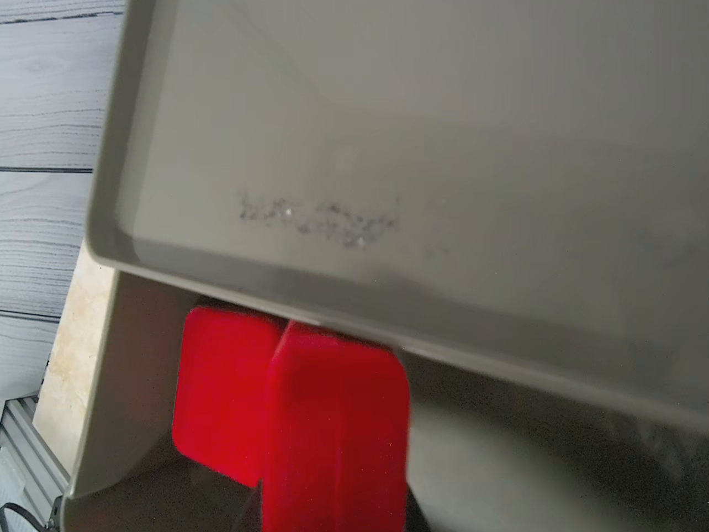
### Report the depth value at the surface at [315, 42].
It's roughly 9.0 centimeters from the lens.

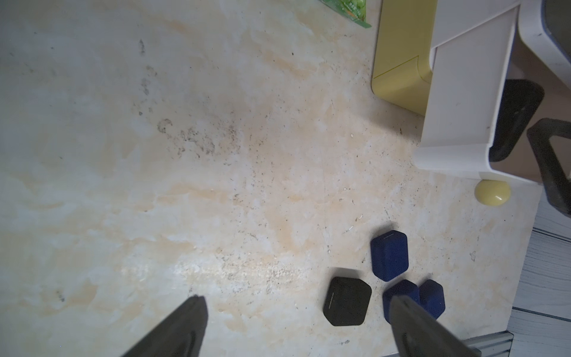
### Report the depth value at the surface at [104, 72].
It's roughly 15.1 centimeters from the lens.

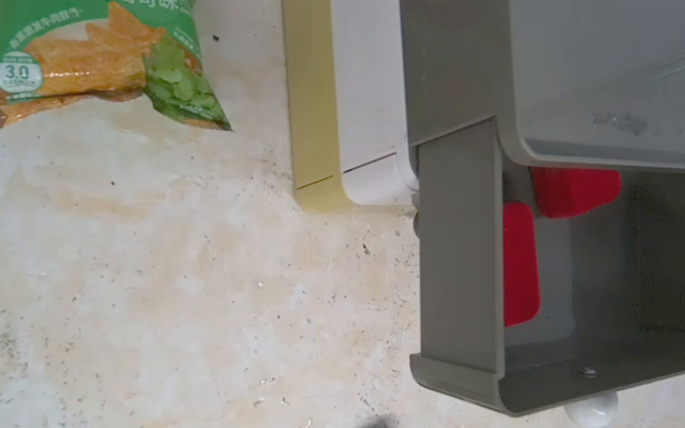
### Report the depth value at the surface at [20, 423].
It's roughly 28.8 centimeters from the lens.

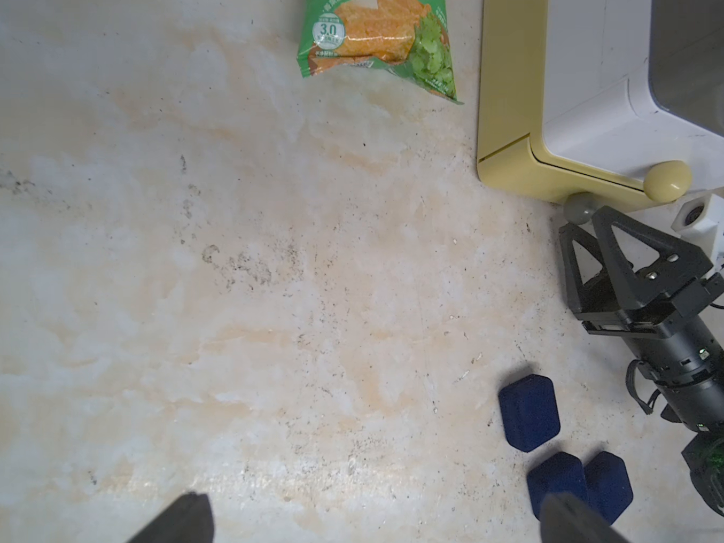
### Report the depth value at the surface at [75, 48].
It's roughly 22.5 centimeters from the lens.

